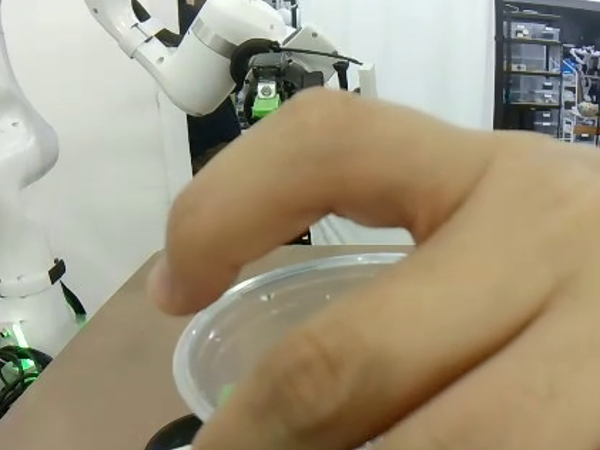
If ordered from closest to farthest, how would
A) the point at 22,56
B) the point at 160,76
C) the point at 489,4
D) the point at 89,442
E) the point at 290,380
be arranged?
the point at 290,380 < the point at 89,442 < the point at 160,76 < the point at 22,56 < the point at 489,4

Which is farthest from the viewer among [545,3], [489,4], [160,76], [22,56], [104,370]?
[545,3]

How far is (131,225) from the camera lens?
1922 mm

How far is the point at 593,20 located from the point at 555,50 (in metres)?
0.550

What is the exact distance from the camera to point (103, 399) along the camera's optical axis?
515 millimetres

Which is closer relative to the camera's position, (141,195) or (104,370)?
(104,370)

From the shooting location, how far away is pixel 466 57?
2.056 meters

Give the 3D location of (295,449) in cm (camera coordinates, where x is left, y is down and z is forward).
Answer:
(0.1, 3.3, 7.2)

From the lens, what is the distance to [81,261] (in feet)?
6.444

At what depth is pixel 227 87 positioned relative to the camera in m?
0.673

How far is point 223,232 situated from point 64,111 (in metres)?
1.919

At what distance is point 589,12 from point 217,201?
5.742m

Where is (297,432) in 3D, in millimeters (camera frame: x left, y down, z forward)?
(1, 30, 72)

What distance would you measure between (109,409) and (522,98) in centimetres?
551.6

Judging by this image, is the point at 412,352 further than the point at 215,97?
No

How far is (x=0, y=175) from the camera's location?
2.209 ft

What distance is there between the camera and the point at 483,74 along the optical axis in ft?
6.710

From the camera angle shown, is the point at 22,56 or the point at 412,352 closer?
the point at 412,352

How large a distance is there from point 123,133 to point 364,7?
1.238 meters

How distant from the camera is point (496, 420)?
66mm

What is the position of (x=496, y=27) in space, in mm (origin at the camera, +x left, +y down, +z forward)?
(-796, -811, 1918)

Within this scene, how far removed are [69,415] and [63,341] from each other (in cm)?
36.1

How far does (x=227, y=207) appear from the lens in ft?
0.323
